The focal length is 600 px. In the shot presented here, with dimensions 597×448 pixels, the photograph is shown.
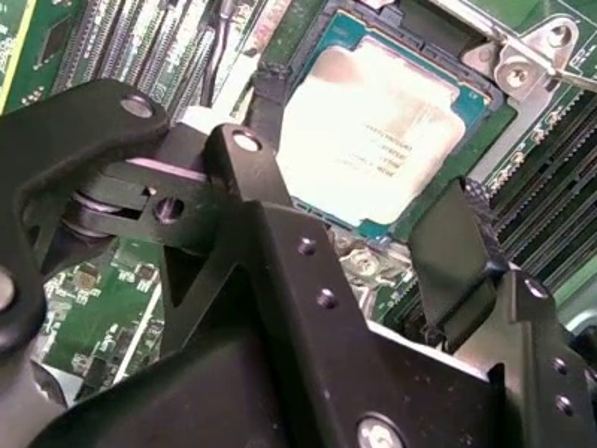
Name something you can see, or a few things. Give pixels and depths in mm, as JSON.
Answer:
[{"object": "cpu", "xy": [382, 136], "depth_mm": 151}]

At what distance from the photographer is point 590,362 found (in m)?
0.108

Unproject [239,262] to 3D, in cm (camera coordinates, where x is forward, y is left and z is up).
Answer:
(8.9, 0.9, -0.6)

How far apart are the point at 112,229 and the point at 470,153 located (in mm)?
101

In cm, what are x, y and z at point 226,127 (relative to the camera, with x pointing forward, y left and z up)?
(11.0, 1.3, 1.8)

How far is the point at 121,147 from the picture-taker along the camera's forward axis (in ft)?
0.307

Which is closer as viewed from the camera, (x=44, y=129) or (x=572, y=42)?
(x=44, y=129)

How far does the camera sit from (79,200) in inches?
3.81

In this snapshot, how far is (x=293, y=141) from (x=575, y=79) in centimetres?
7.0

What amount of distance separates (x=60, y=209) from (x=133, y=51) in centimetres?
7.5

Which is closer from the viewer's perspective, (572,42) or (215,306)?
(215,306)

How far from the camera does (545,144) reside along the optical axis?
158 mm

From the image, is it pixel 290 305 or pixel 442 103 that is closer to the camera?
pixel 290 305

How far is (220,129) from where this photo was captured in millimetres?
110

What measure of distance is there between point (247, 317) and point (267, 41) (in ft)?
0.287

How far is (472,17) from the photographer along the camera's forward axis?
135 mm

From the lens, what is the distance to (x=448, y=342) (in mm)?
119

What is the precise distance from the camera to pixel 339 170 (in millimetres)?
159
